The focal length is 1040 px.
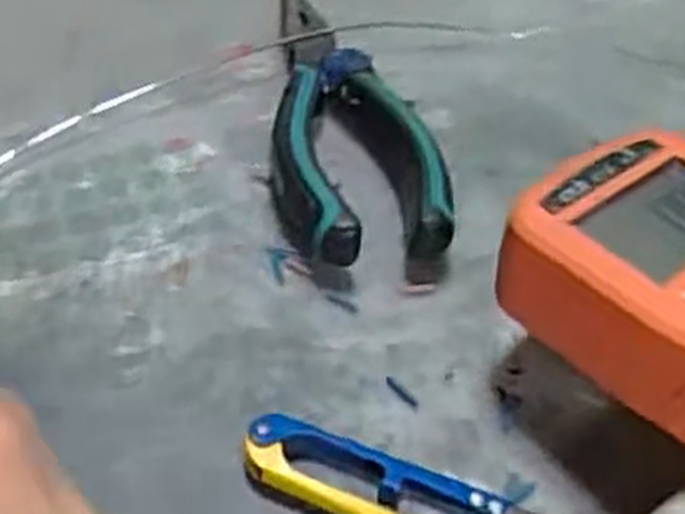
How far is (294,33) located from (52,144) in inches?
3.98

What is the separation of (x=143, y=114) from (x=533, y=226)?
164 millimetres

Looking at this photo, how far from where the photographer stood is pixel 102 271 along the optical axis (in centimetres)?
31.5

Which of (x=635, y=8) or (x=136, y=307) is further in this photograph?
(x=635, y=8)

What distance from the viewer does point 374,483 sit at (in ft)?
0.867

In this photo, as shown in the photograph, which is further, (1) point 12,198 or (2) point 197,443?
(1) point 12,198

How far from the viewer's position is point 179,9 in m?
0.423

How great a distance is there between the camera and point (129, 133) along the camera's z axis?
361 millimetres

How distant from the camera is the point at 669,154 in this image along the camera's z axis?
11.23 inches

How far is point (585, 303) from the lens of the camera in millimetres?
246

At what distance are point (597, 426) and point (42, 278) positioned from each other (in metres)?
0.167

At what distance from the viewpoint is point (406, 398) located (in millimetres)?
291

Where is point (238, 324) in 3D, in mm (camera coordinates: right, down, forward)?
(-31, 20, 302)

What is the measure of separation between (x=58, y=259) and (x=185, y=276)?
0.130 ft

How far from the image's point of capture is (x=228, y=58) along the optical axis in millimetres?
402

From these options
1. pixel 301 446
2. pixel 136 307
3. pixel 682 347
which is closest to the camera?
pixel 682 347

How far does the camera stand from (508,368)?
0.990ft

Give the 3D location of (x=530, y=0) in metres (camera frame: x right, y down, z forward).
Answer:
(0.078, -0.106, 0.434)

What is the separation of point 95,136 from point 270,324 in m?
0.104

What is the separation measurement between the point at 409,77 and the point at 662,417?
0.620 feet

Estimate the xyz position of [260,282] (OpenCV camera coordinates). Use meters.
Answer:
(-0.025, 0.008, 0.317)

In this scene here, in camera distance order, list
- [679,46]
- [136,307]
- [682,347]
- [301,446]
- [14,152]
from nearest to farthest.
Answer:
[682,347] < [301,446] < [136,307] < [14,152] < [679,46]

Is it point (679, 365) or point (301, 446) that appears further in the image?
point (301, 446)
